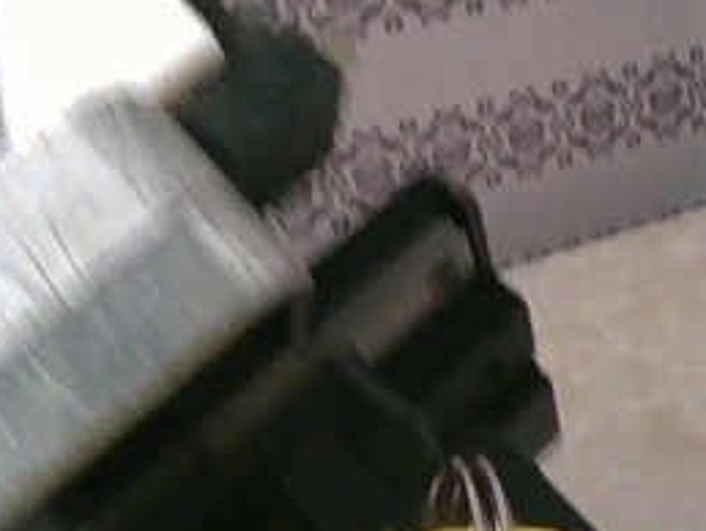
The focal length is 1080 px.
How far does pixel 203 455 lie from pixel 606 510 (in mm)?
423

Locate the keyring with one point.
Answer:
(480, 502)

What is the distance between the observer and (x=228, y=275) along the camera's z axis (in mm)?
90

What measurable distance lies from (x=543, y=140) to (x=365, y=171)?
13.9cm

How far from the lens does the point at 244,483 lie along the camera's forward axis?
0.14 meters

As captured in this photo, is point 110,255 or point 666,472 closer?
point 110,255

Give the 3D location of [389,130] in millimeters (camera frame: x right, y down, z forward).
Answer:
(27, -95, 754)

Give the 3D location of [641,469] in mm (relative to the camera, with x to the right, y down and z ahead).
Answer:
(149, 105, 550)

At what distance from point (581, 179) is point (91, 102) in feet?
2.48

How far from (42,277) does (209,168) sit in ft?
0.05

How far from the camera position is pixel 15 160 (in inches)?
3.49

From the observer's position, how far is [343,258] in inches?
6.43

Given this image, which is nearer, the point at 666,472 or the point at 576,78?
the point at 666,472

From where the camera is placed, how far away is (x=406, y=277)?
0.17 meters

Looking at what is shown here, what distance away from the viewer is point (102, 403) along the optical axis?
8.9 cm

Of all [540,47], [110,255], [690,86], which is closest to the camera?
[110,255]

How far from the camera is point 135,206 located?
88 mm

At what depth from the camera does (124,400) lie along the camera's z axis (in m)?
0.09
